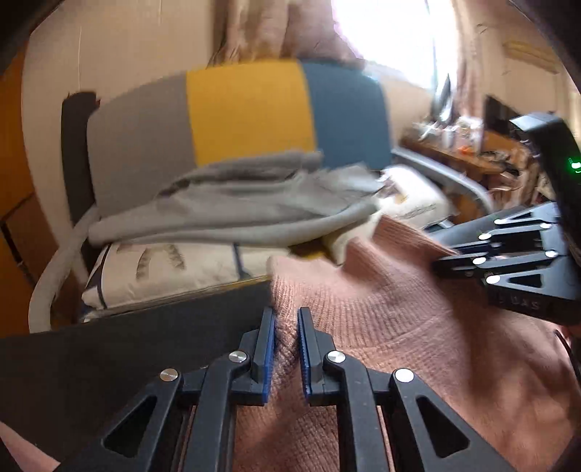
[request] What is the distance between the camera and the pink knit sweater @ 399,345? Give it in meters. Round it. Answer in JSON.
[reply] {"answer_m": 0.13}
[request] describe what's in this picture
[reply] Black gripper fingers reach toward pink fabric on a dark table while another black gripper comes in from the right, with a grey, yellow and blue backrest and a draped grey cloth behind.
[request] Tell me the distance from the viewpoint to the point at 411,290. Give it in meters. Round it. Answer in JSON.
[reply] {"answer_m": 0.15}
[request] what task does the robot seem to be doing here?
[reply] It seems to be handling a pink garment on a dark table, possibly to fold or spread it out.
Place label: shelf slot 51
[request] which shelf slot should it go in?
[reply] slot 51
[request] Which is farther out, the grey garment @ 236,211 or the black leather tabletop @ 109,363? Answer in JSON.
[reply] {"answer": "grey garment"}
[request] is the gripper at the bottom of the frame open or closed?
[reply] It's partly open, with a gap between the two fingers.
